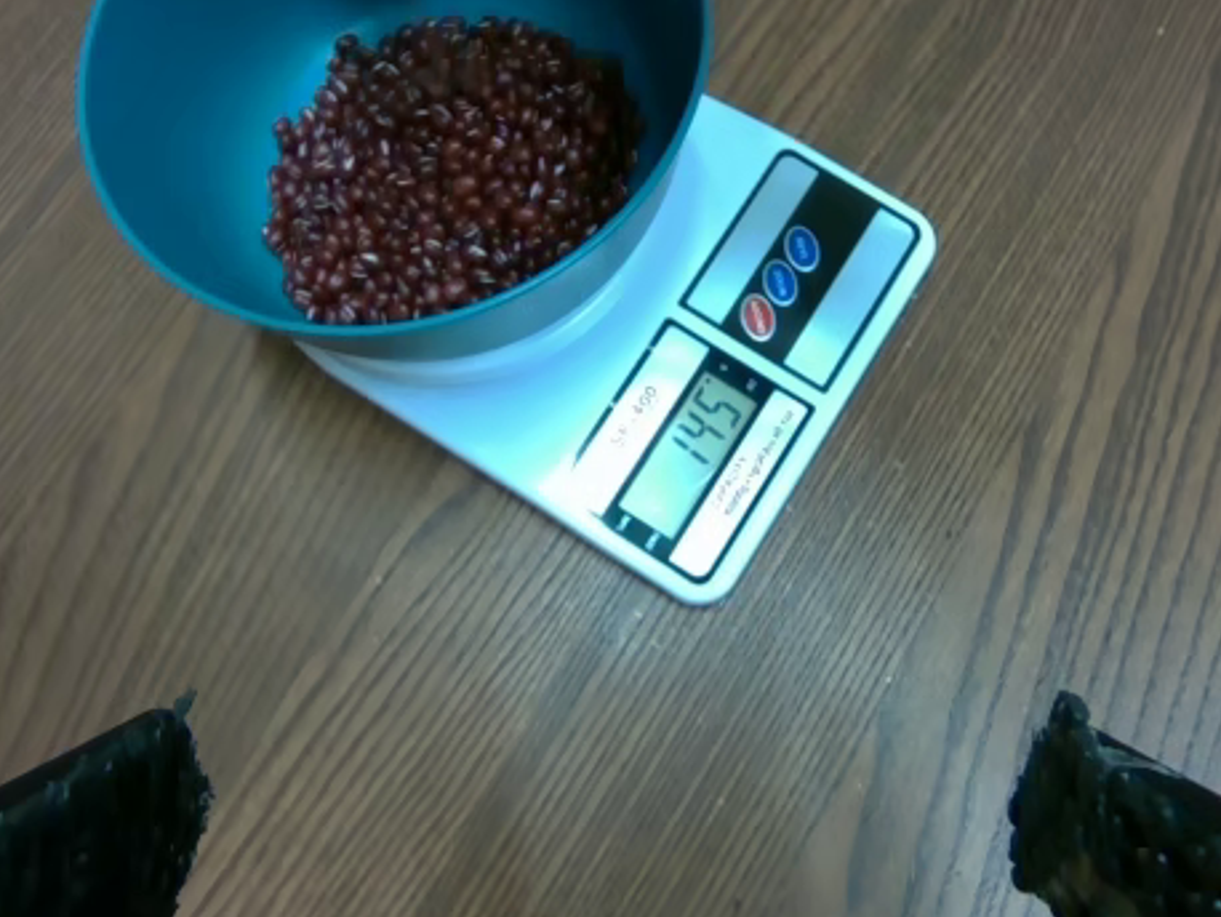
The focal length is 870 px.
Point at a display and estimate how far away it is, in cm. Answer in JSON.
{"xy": [686, 457], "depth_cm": 27.4}
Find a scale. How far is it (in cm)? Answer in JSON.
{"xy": [643, 417], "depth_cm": 27.7}
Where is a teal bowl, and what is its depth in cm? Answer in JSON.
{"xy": [206, 54], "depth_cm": 26.2}
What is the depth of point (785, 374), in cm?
27.9
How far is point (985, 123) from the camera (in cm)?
31.4
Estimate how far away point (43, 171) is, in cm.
34.9
